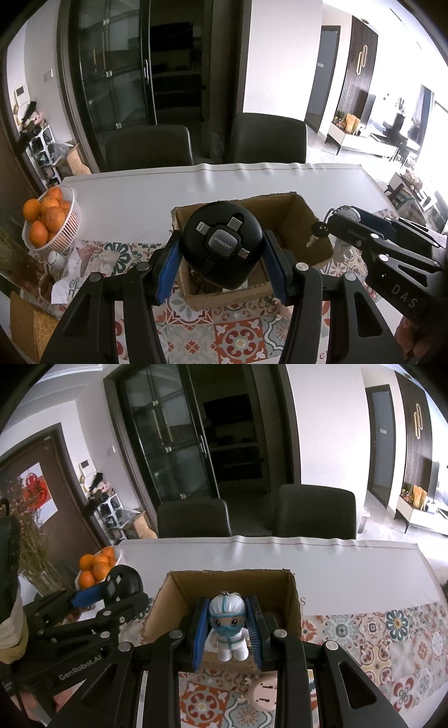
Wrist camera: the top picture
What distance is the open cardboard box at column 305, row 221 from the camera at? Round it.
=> 29 cm.
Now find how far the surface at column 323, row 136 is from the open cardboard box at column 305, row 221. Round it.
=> 290 cm.
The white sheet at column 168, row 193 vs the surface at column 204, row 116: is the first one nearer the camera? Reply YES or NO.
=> YES.
